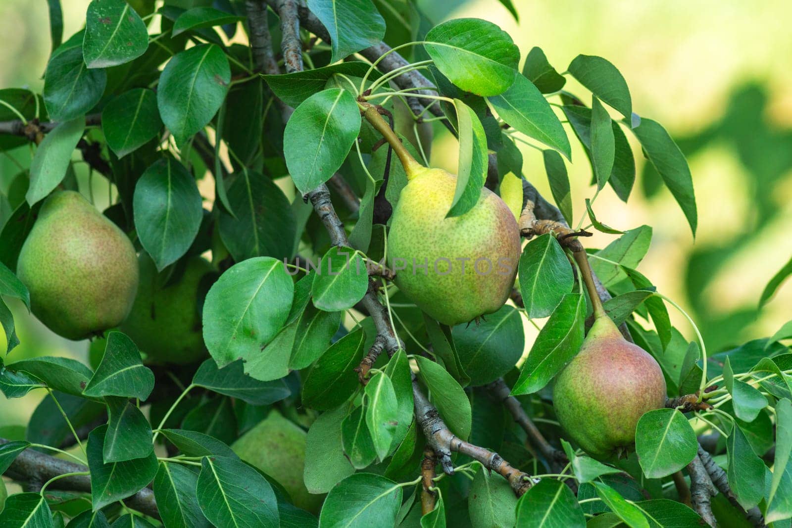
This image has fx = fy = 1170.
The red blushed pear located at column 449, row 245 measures 60 millimeters across.
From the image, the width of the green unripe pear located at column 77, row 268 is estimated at 67 millimeters.
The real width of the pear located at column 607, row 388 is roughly 53 millimeters.
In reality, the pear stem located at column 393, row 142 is 5 millimeters wide.
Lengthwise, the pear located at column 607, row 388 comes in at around 99 millimeters.
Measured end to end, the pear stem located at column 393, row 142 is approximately 42 millimeters.
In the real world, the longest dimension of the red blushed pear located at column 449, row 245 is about 109 millimeters.
